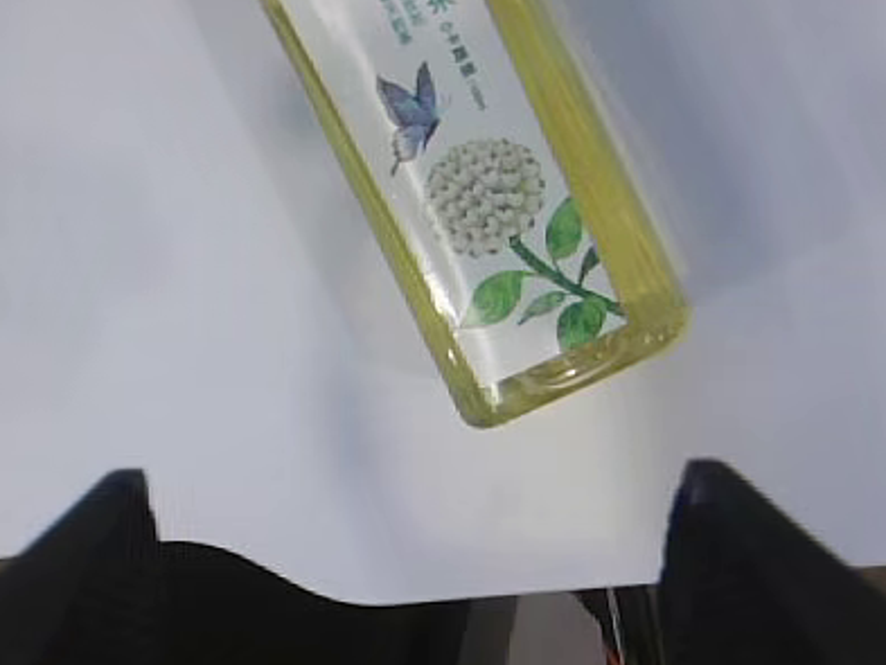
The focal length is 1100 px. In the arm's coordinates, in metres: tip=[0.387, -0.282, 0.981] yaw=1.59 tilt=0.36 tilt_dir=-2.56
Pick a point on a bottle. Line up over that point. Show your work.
Bottle: pixel (458, 138)
Going straight down, the gripper lands at: (508, 309)
Offset right in the picture ≈ -0.011 m
Offset up in the picture ≈ 0.038 m
Picture right, in the arm's axes = (cos(yaw), sin(yaw)) = (cos(1.59), sin(1.59)) = (-0.019, 1.000)
Picture up, in the arm's axes = (-sin(yaw), cos(yaw)) = (-1.000, -0.019)
Move = offset right × picture right + offset up × picture up = -0.011 × (-0.019, 1.000) + 0.038 × (-1.000, -0.019) = (-0.038, -0.012) m
Target = tip + move = (0.387, -0.282) + (-0.038, -0.012) = (0.349, -0.294) m
Length of the move = √((-0.038)² + (-0.012)²) = 0.040 m
Lined up to begin with (within 0.02 m)? 0.040 ≥ 0.02, so no
